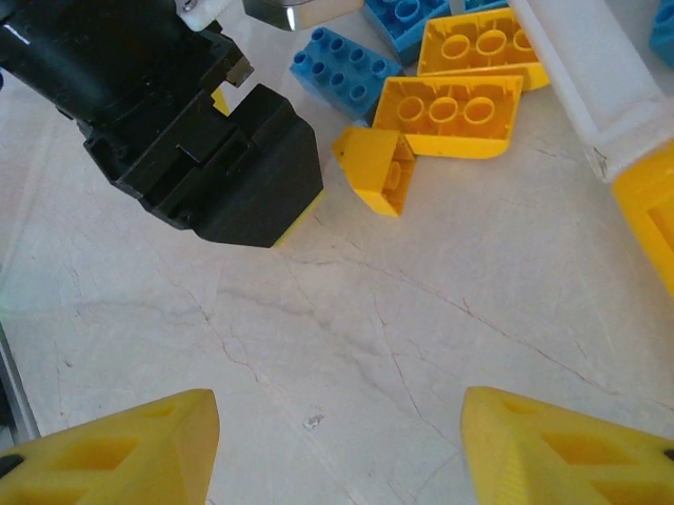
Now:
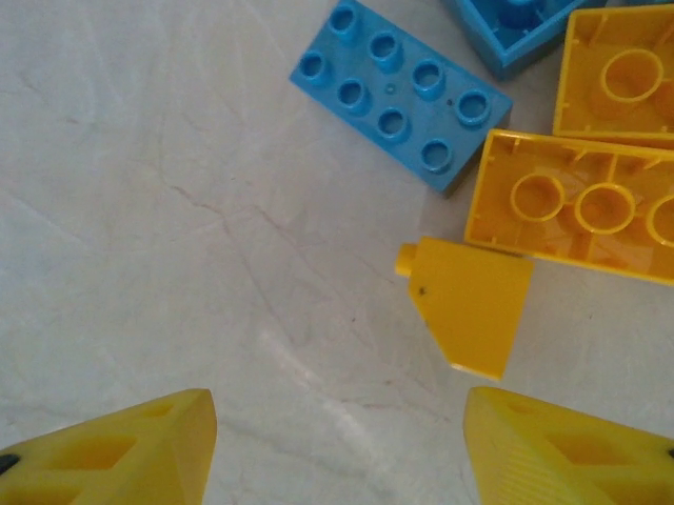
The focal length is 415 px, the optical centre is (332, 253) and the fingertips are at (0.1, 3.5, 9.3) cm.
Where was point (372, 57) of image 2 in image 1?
[331, 50]
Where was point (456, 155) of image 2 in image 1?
[369, 92]
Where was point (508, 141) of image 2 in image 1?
[395, 82]
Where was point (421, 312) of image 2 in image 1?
[341, 165]
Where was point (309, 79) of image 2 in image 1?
[298, 65]
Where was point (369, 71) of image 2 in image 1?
[329, 57]
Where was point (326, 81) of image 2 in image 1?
[308, 67]
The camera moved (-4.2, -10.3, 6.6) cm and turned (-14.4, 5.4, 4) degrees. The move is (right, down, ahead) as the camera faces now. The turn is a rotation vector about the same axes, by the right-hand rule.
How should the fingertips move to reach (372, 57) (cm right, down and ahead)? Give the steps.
Match in image 1: (331, 50)
Lens distortion: small
Without the rotation = (331, 50) rotated by (14.4, -5.4, -4) degrees = (267, -101)
Shift in y = -101 - 57 = -158 px
Pixels from centre = -101 - 253 = -354 px
Depth = (focal length · move down - pixels from centre · move ahead) / shift = (415 · (-10.3) - (-354) · 6.6) / (-158) = (-4274.5 - (-2336.4)) / (-158) = -1938.1 / (-158) = 12.3 cm
Right of the camera = (x - centre x) · depth / focal length = (372 - 332) · 12.3 / 415 = 1.2 cm
Down from the camera = (y - centre y) · depth / focal length = (57 - 253) · 12.3 / 415 = -5.8 cm
From the fingertips = (right, down, depth) - fingertips = (1.2, -5.8, 12.3) - (0.1, 3.5, 9.3) = (1.1, -9.3, 3.0) cm
Would closing now pinch that exact spot? no
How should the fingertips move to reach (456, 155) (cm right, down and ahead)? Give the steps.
Match in image 1: (369, 92)
Lens distortion: small
Without the rotation = (369, 92) rotated by (14.4, -5.4, -4) degrees = (315, -45)
Shift in y = -45 - 155 = -200 px
Pixels from centre = -45 - 253 = -298 px
Depth = (focal length · move down - pixels from centre · move ahead) / shift = (415 · (-10.3) - (-298) · 6.6) / (-200) = (-4274.5 - (-1966.8)) / (-200) = -2307.7 / (-200) = 11.5 cm
Right of the camera = (x - centre x) · depth / focal length = (456 - 332) · 11.5 / 415 = 3.4 cm
Down from the camera = (y - centre y) · depth / focal length = (155 - 253) · 11.5 / 415 = -2.7 cm
From the fingertips = (right, down, depth) - fingertips = (3.4, -2.7, 11.5) - (0.1, 3.5, 9.3) = (3.3, -6.2, 2.2) cm
Would closing now pinch that exact spot? no
